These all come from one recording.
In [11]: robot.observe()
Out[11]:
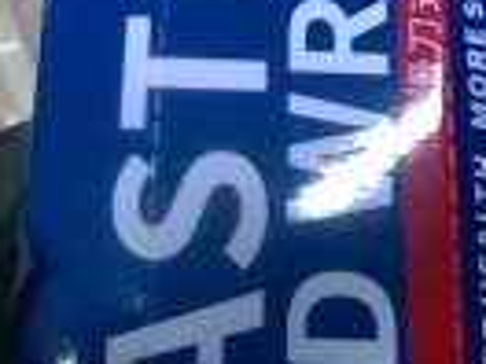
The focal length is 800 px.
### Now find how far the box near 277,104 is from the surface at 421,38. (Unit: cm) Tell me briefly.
Around 1.8 centimetres.

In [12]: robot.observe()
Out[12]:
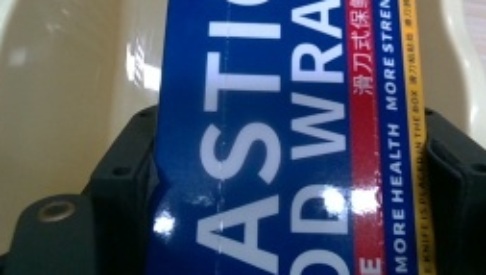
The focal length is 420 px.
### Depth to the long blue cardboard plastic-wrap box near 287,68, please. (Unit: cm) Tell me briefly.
Its depth is about 8.6 centimetres.

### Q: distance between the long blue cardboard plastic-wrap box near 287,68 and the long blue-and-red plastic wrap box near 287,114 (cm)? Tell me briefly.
Close to 1.0 centimetres.

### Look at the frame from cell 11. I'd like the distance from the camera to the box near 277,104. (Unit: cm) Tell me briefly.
Maybe 8.5 centimetres.

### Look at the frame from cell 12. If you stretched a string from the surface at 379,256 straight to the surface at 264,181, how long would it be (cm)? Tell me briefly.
Roughly 2.5 centimetres in a straight line.

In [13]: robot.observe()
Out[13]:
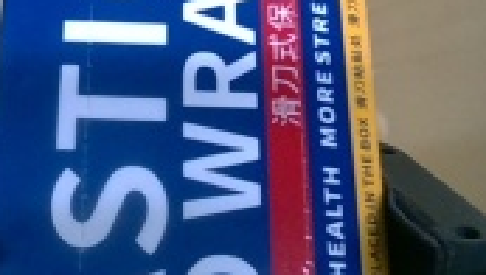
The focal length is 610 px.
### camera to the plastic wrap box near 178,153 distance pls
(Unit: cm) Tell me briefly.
That's 8.4 centimetres.

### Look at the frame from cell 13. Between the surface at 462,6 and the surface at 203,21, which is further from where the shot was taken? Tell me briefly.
The surface at 462,6 is farther.

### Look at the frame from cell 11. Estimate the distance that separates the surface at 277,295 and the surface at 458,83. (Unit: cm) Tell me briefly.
Best guess: 3.0 centimetres.

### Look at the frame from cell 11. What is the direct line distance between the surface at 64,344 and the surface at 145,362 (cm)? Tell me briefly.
Estimated: 0.8 centimetres.

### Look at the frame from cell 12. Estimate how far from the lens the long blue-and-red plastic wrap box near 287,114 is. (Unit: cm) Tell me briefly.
It's 8.4 centimetres away.

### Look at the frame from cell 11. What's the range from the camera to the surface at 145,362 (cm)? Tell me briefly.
Maybe 7.9 centimetres.

